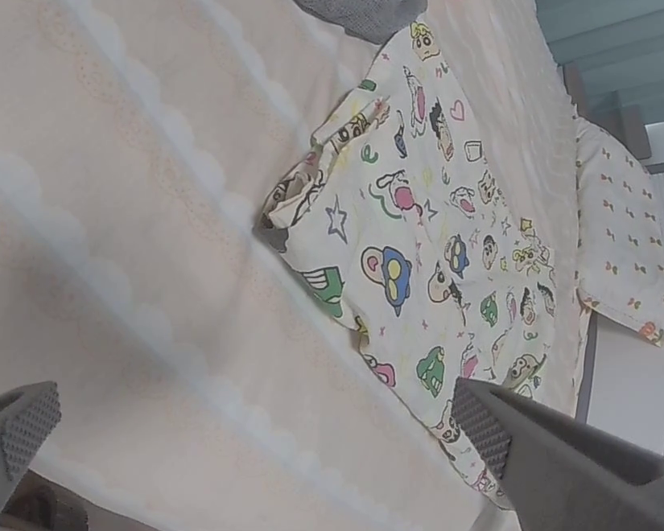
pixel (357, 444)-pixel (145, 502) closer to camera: Pixel (145, 502).
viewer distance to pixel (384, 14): 31 cm.
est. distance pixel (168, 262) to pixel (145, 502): 12 cm.
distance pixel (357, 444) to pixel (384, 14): 34 cm.
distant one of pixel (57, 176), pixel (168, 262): Pixel (168, 262).
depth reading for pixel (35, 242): 14 cm.
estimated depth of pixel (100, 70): 16 cm.
